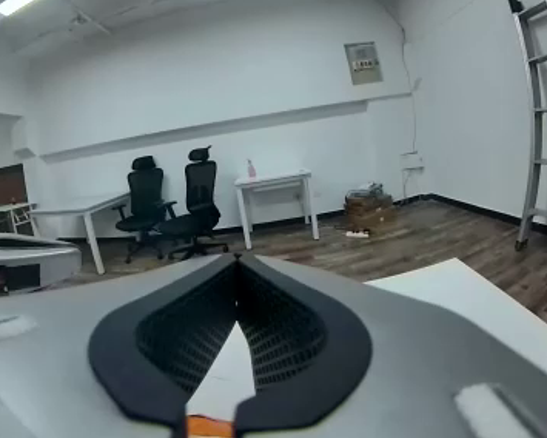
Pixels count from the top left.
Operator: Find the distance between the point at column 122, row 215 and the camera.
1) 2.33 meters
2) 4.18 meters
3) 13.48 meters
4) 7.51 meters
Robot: 1) 2.33 meters
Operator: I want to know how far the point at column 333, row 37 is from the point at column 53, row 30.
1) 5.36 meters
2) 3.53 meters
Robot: 2) 3.53 meters
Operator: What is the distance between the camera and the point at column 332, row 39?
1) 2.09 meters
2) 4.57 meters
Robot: 1) 2.09 meters
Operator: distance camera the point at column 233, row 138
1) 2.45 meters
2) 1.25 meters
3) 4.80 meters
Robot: 1) 2.45 meters
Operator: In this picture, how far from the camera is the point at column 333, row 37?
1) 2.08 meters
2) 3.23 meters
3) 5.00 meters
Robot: 1) 2.08 meters
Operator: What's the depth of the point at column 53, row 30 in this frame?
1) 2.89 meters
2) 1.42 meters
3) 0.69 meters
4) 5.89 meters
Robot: 2) 1.42 meters
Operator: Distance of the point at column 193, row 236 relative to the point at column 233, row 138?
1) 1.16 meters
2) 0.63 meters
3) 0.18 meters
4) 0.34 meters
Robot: 1) 1.16 meters
